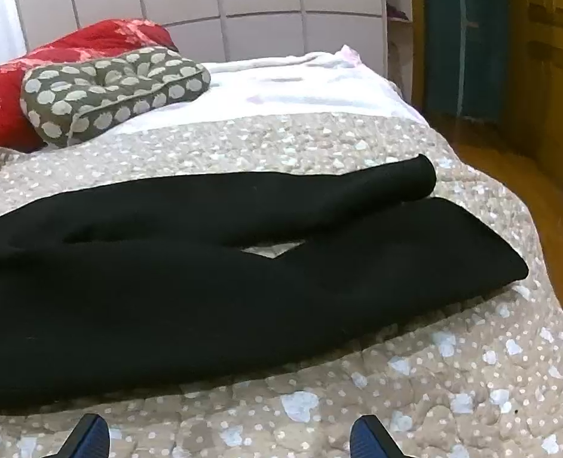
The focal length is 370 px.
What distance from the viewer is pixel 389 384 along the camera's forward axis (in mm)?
172

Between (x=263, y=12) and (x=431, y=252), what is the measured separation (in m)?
1.993

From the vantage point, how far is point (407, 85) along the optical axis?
8.317 ft

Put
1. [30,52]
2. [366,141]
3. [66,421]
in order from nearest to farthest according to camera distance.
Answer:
1. [66,421]
2. [366,141]
3. [30,52]

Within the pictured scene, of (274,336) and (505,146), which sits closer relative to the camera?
(274,336)

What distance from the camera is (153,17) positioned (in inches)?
71.17

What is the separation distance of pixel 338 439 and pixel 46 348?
6.25 inches

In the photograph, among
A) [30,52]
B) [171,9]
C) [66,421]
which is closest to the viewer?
[66,421]

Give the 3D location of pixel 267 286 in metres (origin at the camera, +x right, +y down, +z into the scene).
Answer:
(-0.007, 0.029, 0.186)

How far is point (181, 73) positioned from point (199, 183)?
572mm

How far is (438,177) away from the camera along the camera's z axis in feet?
1.219

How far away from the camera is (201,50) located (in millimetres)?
1923

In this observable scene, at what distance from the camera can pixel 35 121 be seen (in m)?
0.578

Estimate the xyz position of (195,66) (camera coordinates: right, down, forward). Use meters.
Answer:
(-0.188, -0.407, 0.824)

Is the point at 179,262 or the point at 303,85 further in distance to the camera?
the point at 303,85

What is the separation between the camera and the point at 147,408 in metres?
0.162

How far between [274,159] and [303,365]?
28.3 centimetres

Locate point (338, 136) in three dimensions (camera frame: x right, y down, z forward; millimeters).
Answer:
(75, -122, 466)

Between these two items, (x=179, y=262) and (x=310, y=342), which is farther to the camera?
(x=179, y=262)

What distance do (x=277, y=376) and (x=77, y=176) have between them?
15.46 inches

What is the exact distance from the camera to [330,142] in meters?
0.454

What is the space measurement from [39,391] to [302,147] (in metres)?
0.381

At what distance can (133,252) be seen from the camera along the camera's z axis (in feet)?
0.670
